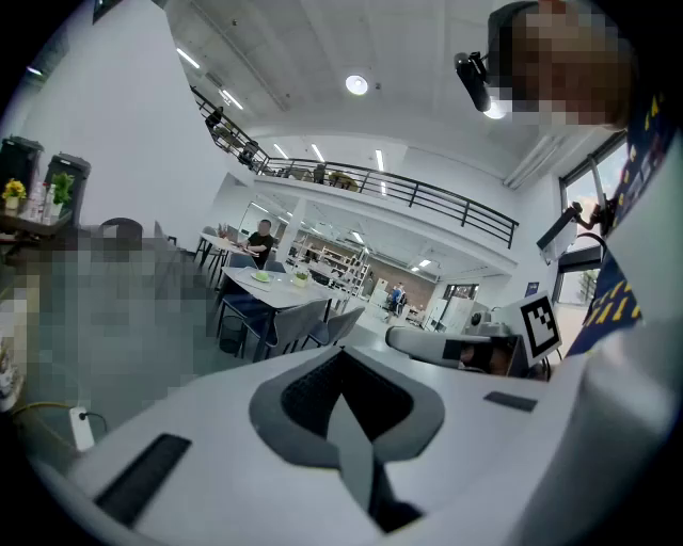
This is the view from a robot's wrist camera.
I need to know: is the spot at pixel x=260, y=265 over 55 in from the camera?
yes
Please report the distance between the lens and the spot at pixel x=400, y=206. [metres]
3.13
